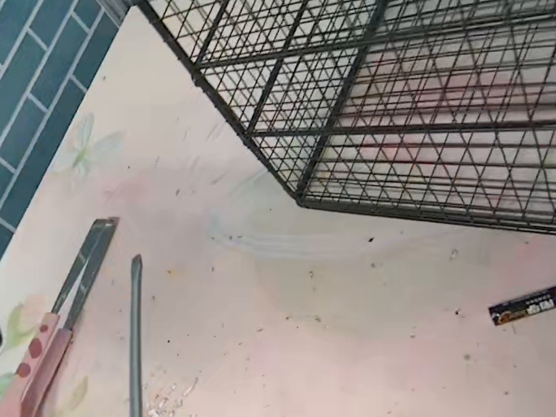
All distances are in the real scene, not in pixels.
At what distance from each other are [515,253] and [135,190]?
34.3 centimetres

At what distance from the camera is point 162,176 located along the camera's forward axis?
55.0 centimetres

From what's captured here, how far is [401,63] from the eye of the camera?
472mm

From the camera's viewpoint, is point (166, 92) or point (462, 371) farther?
point (166, 92)

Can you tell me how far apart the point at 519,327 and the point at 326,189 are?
16.1 cm

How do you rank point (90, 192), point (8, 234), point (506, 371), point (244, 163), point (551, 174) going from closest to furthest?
1. point (506, 371)
2. point (551, 174)
3. point (244, 163)
4. point (90, 192)
5. point (8, 234)

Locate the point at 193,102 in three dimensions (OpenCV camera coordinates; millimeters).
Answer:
(-91, -99, 587)

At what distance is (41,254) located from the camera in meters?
0.58

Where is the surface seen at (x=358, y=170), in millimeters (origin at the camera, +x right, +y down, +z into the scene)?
(54, -23, 441)

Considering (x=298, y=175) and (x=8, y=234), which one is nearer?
(x=298, y=175)

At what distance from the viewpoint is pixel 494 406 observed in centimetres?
31.8

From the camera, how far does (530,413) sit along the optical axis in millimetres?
310

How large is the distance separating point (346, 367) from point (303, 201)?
131 mm

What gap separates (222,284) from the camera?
0.44 meters

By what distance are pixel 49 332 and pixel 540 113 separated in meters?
0.40

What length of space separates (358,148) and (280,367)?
16.5cm

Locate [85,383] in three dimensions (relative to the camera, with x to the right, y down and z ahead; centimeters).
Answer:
(-16.8, 14.5, 45.0)

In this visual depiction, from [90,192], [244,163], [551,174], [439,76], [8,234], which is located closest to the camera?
[551,174]

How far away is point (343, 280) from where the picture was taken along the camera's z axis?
1.307ft

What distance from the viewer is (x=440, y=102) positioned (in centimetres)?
43.7

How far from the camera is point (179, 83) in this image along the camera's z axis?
0.61 metres

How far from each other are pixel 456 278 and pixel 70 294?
13.60 inches

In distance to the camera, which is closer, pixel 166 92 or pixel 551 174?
pixel 551 174
